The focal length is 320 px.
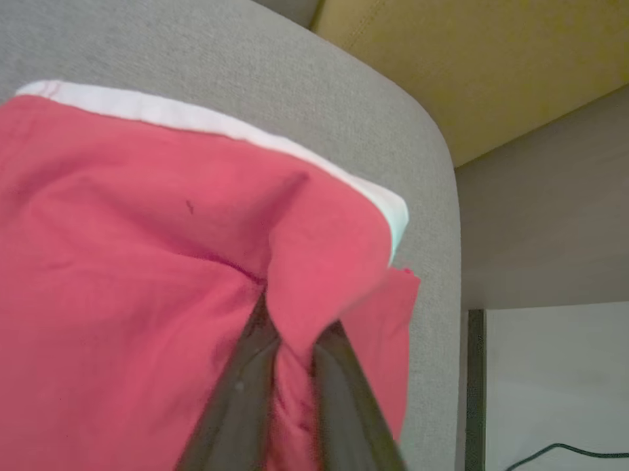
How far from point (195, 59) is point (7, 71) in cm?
10.3

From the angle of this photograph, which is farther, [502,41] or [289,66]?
[502,41]

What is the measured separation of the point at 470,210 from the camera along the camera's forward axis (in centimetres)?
53.7

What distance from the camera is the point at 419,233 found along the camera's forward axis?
0.284 meters

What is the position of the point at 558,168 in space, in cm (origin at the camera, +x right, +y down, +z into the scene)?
(31.3, -8.6, 44.0)

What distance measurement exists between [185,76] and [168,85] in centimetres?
1.5

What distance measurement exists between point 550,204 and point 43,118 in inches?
20.84

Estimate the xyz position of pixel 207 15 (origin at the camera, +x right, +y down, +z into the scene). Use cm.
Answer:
(-7.7, -15.9, 23.6)

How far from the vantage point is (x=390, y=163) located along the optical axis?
29.2cm

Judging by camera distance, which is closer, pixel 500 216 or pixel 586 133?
pixel 586 133

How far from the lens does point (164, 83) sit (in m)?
0.192

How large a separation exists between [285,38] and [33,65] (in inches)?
7.20

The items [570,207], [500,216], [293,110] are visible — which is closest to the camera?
[293,110]

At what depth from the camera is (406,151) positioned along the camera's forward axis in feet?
1.032

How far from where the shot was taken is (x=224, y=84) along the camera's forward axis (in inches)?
8.60

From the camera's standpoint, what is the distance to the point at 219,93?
0.696 feet

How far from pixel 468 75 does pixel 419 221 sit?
0.190m

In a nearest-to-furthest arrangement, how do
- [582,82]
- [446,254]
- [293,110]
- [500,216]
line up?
[293,110], [446,254], [582,82], [500,216]

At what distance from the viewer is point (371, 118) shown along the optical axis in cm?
29.9

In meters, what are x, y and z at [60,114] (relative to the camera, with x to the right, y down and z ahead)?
(-0.123, -0.059, 0.149)

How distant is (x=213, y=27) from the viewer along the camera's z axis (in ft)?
0.769

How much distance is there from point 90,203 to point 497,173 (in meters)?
0.531

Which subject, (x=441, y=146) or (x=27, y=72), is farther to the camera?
(x=441, y=146)
